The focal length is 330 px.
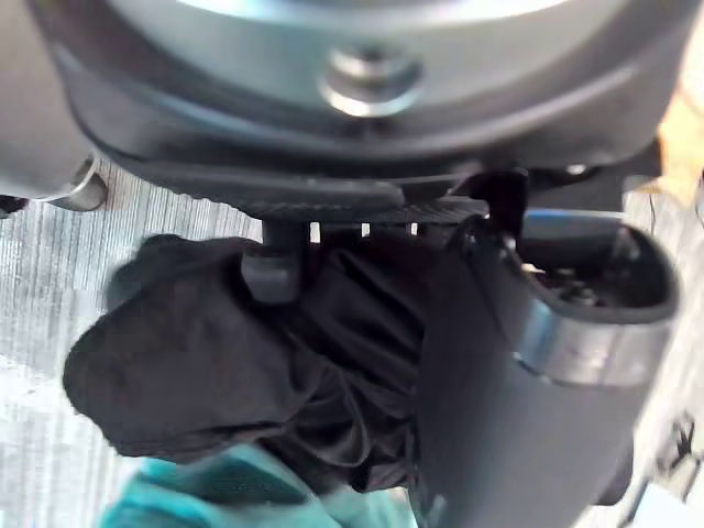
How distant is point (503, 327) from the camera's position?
48 mm

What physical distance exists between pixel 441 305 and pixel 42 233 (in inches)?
26.87

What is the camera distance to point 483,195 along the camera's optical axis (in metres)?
0.060

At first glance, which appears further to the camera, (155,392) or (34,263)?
(34,263)

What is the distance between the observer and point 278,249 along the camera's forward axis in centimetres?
9.7

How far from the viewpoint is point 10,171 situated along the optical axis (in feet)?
0.652

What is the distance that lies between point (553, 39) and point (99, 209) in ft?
2.221

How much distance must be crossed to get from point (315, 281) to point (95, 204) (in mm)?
594

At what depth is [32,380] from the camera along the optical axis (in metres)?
0.548

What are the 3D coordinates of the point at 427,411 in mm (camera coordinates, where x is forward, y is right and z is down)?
(72, 13, 29)

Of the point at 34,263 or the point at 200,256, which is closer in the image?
the point at 200,256

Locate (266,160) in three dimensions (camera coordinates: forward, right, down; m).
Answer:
(0.054, -0.016, -0.020)

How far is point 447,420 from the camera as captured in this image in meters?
0.063

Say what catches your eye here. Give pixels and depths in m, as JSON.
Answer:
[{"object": "black garment", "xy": [186, 374], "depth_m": 0.092}]

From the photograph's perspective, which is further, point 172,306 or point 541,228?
point 172,306

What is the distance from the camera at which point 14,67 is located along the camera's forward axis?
155 millimetres

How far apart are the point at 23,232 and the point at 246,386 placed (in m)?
0.637

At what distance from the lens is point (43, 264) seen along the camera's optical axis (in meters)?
0.515
